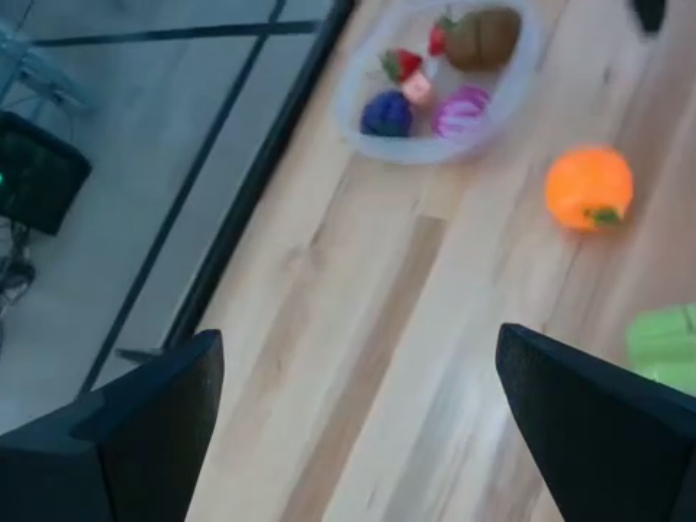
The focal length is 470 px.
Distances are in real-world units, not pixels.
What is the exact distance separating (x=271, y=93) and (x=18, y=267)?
5.883 ft

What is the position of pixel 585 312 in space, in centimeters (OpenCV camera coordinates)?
(16.2, 3.5, 33.2)

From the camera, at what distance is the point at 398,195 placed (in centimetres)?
44.2

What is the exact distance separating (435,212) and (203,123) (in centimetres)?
196.8

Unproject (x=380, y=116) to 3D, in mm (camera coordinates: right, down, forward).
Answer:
(28, -128, 420)

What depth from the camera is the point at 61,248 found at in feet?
7.912

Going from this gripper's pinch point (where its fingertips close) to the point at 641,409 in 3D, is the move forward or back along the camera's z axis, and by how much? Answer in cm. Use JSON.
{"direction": "back", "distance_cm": 4.2}

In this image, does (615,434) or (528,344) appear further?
(528,344)

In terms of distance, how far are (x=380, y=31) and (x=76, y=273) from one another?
2257mm

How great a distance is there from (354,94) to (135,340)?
1.704 meters

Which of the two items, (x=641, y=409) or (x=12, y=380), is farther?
(x=12, y=380)

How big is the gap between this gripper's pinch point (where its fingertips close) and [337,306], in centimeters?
32.1

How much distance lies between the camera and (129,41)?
287.0 cm

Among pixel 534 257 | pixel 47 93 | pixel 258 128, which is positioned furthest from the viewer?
pixel 47 93

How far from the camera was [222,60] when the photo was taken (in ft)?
7.370

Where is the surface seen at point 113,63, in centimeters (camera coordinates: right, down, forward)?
(-148.6, -125.7, 287.5)

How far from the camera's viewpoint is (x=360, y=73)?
0.495m

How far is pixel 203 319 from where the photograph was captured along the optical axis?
0.505 metres

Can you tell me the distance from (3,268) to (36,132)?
0.816 m

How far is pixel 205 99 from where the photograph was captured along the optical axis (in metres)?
2.211

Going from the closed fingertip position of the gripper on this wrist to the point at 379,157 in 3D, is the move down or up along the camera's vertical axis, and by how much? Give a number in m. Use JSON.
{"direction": "up", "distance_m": 0.112}

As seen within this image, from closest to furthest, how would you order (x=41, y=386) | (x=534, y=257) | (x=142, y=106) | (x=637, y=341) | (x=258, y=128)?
(x=637, y=341), (x=534, y=257), (x=258, y=128), (x=41, y=386), (x=142, y=106)

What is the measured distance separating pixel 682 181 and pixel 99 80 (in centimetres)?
331.1

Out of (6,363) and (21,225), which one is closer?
(6,363)

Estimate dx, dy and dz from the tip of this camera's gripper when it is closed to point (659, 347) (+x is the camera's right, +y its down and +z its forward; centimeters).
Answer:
(17.4, 2.9, 16.8)

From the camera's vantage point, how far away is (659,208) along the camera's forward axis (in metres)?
0.334

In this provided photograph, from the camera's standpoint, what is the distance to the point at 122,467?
2.41 inches
